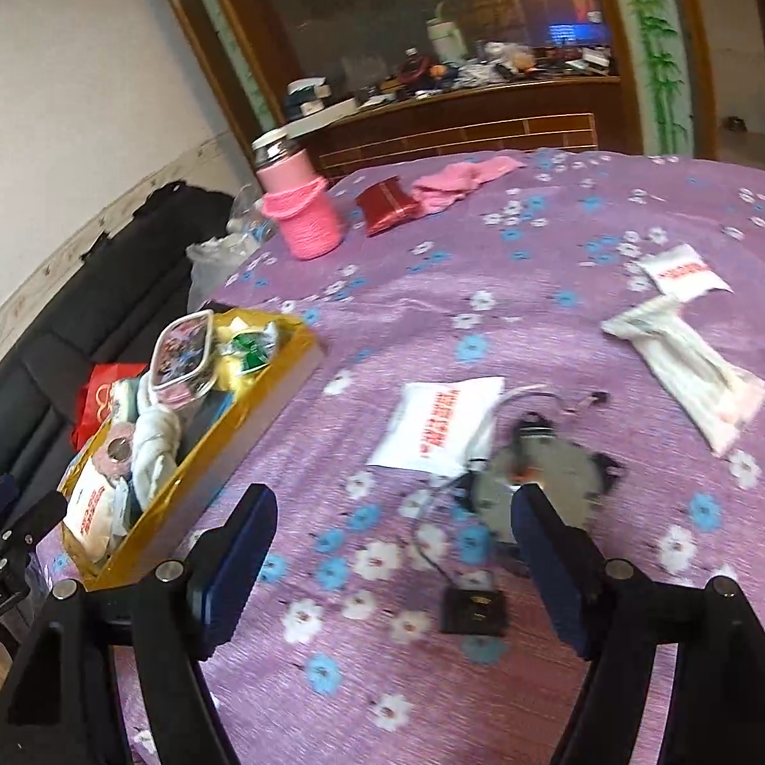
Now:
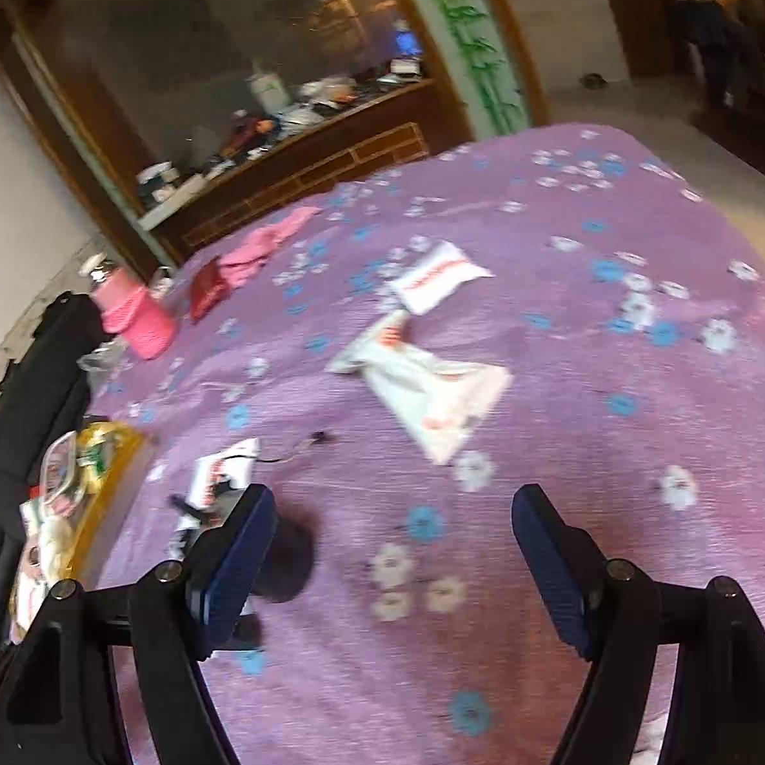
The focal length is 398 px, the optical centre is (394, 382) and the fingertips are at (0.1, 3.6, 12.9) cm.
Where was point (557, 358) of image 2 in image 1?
out of view
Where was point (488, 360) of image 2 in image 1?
[752, 371]
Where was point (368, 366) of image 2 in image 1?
[658, 338]
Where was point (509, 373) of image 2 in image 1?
out of view
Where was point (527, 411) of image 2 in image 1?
out of view
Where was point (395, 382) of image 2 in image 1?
[681, 364]
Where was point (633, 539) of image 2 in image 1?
out of view
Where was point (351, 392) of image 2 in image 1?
[613, 359]
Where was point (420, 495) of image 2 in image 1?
[701, 482]
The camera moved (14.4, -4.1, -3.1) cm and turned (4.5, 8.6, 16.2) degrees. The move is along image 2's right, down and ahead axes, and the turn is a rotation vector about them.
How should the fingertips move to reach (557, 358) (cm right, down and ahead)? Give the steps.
In image 1: out of view, so can't triangulate
Depth: about 24.2 cm
Right of the camera: about 10.6 cm
Down from the camera: about -1.6 cm
From the fingertips = (right, down, depth) - fingertips = (10.6, -1.6, 24.2) - (0.1, 3.6, 12.9) = (10.5, -5.2, 11.3) cm
Would closing now pinch that exact spot? no
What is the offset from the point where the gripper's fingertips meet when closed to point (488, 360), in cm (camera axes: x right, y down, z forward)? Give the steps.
In image 1: (752, 371)
Lens distortion: too large to triangulate
Depth: about 26.4 cm
Right of the camera: about 6.4 cm
Down from the camera: about -1.5 cm
From the fingertips = (right, down, depth) - fingertips = (6.4, -1.5, 26.4) - (0.1, 3.6, 12.9) = (6.3, -5.1, 13.5) cm
Would closing now pinch that exact spot? no
